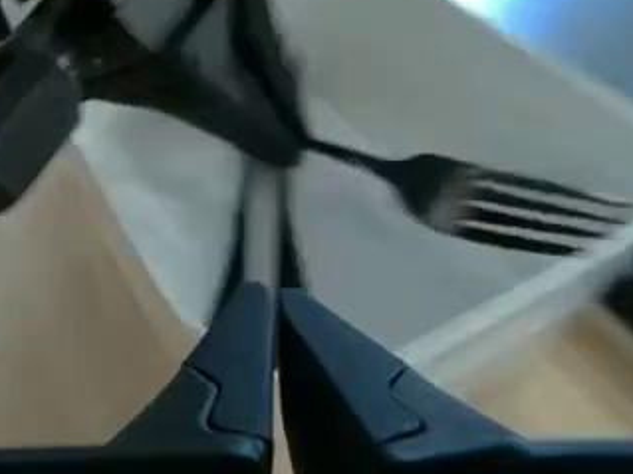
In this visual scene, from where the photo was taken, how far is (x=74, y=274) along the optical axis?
0.23m

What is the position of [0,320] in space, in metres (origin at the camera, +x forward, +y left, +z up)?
(0.215, 0.111, -0.030)

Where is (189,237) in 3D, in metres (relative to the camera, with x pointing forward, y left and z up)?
(0.248, 0.050, 0.000)

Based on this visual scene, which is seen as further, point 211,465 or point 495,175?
point 495,175

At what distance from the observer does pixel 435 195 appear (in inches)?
8.84

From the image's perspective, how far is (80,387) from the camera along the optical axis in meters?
0.20

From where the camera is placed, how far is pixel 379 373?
0.07m

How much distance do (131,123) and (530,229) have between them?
0.17 metres

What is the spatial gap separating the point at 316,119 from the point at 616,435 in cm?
16.9

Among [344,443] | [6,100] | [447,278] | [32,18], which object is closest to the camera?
[344,443]

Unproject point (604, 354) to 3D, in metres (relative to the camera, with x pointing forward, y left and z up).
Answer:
(0.235, -0.095, -0.039)

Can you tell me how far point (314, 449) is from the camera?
0.257 ft

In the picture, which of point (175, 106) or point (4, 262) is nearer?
point (175, 106)

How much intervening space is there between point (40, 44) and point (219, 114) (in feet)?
0.23

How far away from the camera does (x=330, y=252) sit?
0.819 feet

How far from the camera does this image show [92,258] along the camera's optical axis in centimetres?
23.7

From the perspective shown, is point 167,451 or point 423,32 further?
point 423,32

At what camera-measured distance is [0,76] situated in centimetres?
12.9

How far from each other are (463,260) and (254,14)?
12.1 cm

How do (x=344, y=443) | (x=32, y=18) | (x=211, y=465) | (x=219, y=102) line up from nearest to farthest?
(x=211, y=465) < (x=344, y=443) < (x=32, y=18) < (x=219, y=102)

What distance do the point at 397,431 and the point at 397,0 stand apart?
23.0cm

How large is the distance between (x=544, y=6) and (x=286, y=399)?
2.29 meters

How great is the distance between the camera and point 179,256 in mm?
242
